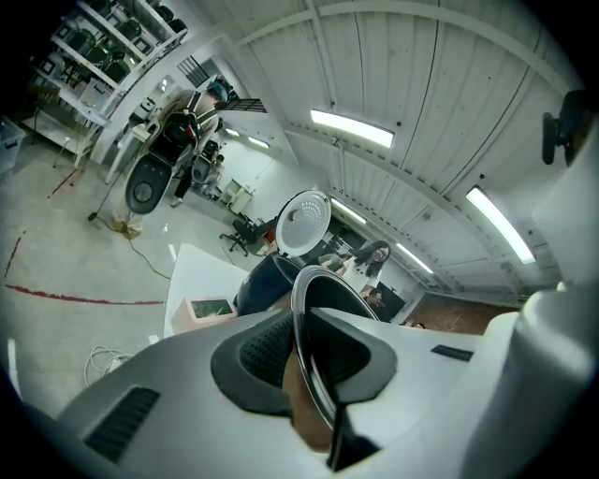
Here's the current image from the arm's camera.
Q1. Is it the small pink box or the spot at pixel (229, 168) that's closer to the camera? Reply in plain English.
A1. Looking at the small pink box and the spot at pixel (229, 168), the camera sits closer to the small pink box.

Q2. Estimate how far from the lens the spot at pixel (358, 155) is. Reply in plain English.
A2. Looking through the camera, the spot at pixel (358, 155) is about 2.10 m away.

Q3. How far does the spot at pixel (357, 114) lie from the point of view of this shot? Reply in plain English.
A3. In camera coordinates, the spot at pixel (357, 114) has a depth of 1.56 m.

